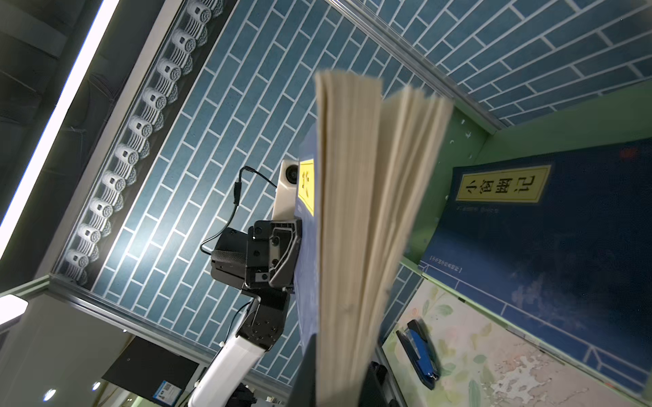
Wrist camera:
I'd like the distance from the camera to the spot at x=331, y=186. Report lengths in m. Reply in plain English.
The distance between the lens and the spot at x=331, y=186 is 0.062 m.
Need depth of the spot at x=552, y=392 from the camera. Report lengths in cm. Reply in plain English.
The z-distance from the camera to the spot at x=552, y=392 is 33.3 cm.
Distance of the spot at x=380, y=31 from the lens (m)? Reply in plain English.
Measured from the camera, the spot at x=380, y=31 is 0.624 m away.
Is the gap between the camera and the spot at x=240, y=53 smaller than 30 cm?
No.
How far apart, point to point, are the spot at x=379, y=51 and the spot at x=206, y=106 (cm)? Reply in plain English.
Straight-line distance, the spot at x=379, y=51 to the spot at x=206, y=106: 49.7 cm.
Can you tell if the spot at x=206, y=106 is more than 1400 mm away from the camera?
No.
